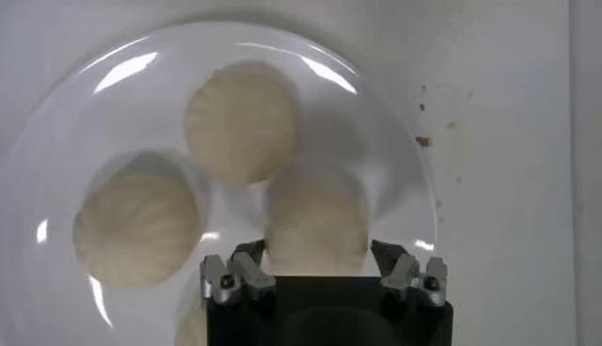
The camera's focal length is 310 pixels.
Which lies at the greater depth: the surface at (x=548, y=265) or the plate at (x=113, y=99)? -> the surface at (x=548, y=265)
